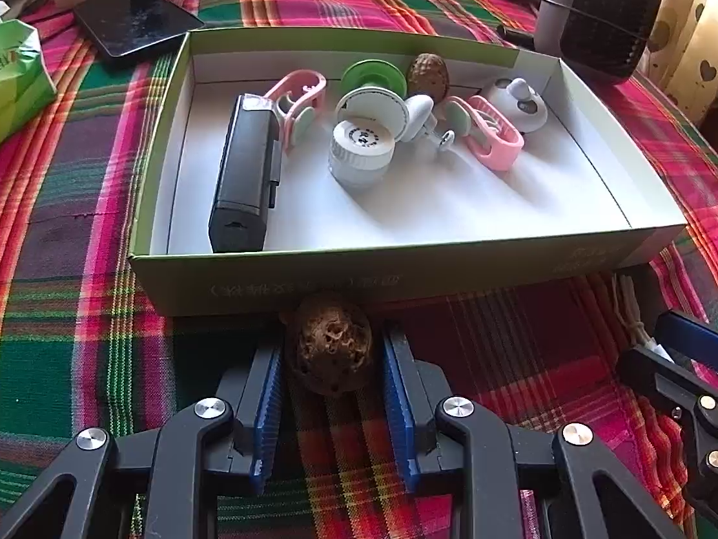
Input: If you listed the objects in the order a Hebrew reader scans a line, which comes last, the dark tablet or the brown pitted walnut?
Output: The dark tablet.
Input: If the two were slid sideways, each keeping its distance from the camera, until they overlapped in the picture, which of the dark tablet or the brown pitted walnut would be on top?
Output: The brown pitted walnut.
Input: If someone pokes the left side of the brown pitted walnut from the camera's perspective, does it slide closer or farther with respect to the dark tablet?
Output: Farther.
Input: If you slide a sheet of paper up over the printed photo from its bottom edge, which of the dark tablet or the brown pitted walnut gets hidden first?
Output: The brown pitted walnut.
